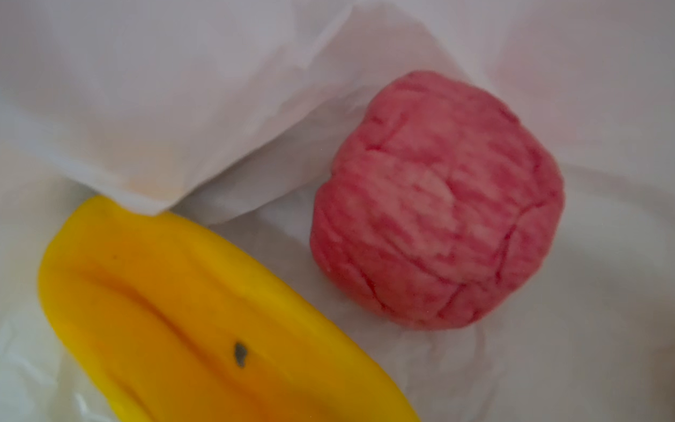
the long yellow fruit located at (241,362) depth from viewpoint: 7.9 centimetres
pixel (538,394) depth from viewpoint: 12.4 centimetres
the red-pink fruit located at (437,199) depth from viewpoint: 9.4 centimetres
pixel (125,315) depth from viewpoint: 8.3 centimetres
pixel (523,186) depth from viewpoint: 9.7 centimetres
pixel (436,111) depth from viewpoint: 10.4 centimetres
